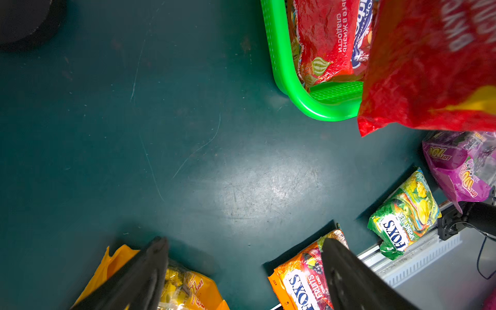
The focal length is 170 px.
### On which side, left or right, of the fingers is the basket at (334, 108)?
right

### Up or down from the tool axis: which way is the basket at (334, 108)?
up

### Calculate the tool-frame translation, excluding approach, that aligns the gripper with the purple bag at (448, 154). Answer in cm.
right: 37.4 cm, then down: 6.2 cm

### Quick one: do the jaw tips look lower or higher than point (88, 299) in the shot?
higher

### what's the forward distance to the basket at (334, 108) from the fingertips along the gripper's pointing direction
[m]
0.119 m

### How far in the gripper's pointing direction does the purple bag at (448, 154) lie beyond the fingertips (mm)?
219 mm

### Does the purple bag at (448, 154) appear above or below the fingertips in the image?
above

